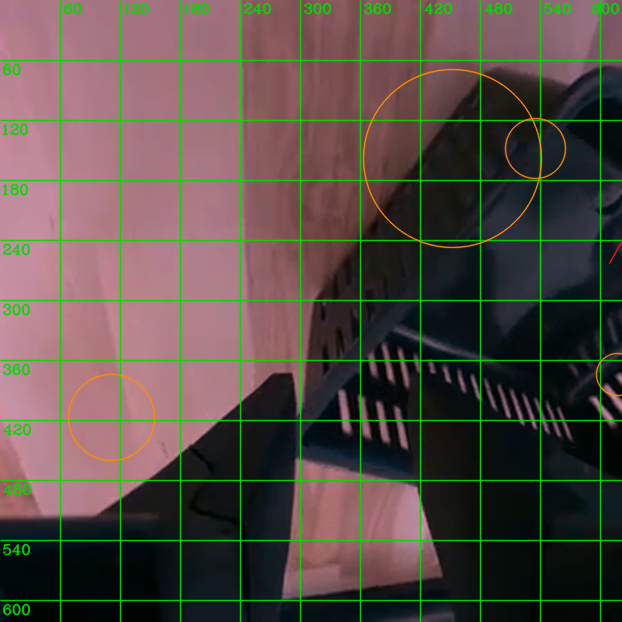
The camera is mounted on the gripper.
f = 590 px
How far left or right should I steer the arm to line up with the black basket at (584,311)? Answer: 9.6 centimetres to the right.
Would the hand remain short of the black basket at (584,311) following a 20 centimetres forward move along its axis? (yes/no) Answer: No.
